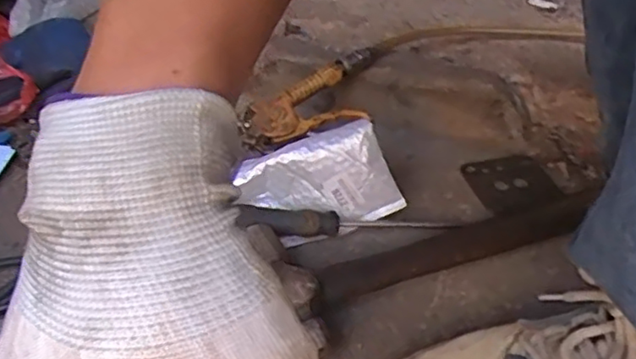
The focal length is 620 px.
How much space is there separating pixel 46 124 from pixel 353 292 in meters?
0.365

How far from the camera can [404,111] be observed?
71.1 cm

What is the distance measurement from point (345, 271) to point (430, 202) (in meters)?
0.149

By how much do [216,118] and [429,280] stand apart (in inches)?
15.56

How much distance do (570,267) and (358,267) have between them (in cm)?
19.0

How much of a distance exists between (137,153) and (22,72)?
57.3 cm

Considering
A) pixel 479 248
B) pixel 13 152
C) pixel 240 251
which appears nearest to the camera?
pixel 240 251

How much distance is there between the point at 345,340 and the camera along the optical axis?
50.4cm

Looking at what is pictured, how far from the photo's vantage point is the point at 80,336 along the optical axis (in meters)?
0.161

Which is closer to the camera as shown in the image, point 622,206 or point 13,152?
point 622,206

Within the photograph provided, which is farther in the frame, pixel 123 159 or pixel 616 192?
pixel 616 192

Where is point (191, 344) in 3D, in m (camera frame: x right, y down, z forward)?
(-0.032, 0.042, 0.158)

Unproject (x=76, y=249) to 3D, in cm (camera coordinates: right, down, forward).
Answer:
(-6.6, 1.9, 16.7)

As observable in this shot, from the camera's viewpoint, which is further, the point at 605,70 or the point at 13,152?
the point at 13,152

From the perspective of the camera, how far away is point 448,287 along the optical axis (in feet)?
1.794

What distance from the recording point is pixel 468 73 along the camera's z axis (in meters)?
0.696

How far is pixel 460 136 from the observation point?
0.704m

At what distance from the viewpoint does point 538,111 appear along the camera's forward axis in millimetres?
696

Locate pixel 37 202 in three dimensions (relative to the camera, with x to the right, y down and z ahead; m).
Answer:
(-0.083, 0.007, 0.180)

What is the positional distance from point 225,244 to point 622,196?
17.4 centimetres

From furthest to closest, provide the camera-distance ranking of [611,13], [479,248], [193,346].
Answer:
[479,248] > [611,13] > [193,346]

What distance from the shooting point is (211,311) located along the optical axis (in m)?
0.163

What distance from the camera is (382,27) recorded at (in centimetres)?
79.7
